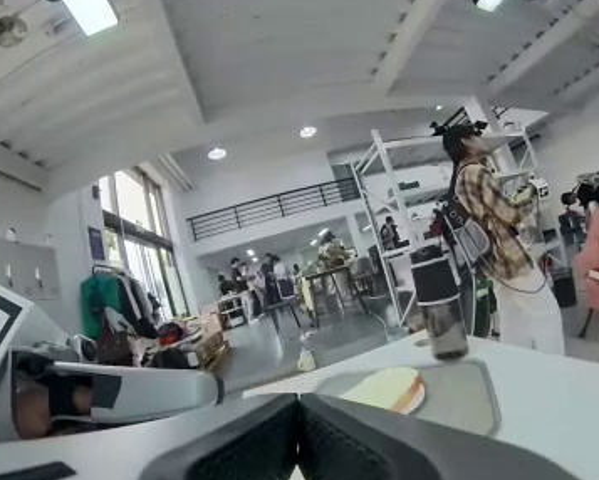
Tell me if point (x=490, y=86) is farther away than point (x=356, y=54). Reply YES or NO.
YES
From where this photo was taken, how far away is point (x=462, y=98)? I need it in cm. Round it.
About 282 cm
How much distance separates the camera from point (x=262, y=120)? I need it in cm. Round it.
About 244 cm
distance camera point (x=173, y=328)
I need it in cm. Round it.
About 265 cm
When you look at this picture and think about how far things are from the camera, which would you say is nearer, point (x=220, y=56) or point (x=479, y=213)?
Point (x=479, y=213)
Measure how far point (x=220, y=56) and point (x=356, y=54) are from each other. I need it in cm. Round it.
About 127 cm
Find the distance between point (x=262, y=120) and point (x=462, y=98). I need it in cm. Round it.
About 260 cm
